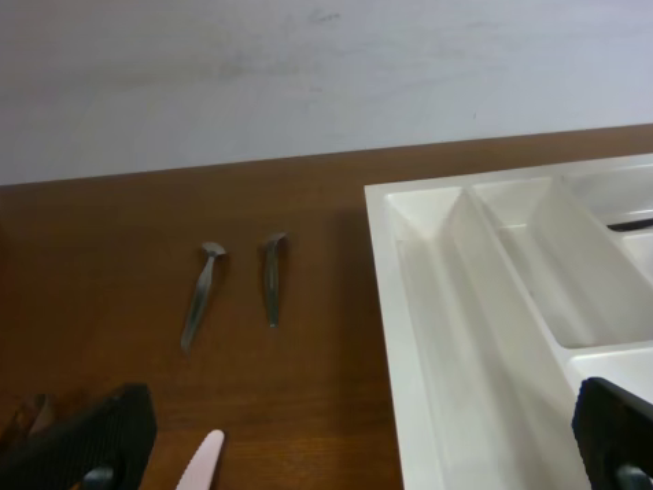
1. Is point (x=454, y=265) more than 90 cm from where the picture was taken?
no
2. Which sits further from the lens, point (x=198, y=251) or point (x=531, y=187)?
point (x=198, y=251)
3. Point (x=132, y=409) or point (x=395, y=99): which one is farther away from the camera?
point (x=395, y=99)
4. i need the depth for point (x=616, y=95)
about 55.0 cm
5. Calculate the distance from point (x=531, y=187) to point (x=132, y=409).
about 38.6 cm
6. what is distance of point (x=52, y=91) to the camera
about 60.1 cm
